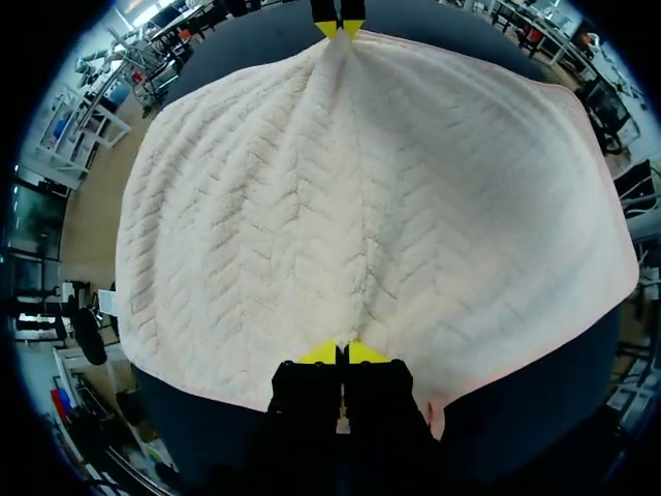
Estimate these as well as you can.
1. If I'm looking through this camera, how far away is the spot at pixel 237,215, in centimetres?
about 13.0 centimetres
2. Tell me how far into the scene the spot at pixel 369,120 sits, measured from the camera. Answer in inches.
about 5.5 inches
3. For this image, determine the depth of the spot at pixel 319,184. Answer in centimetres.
about 13.3 centimetres
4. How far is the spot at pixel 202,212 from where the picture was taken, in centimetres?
about 13.9 centimetres
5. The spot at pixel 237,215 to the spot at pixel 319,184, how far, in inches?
about 2.3 inches
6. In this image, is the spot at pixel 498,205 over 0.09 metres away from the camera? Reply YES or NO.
YES
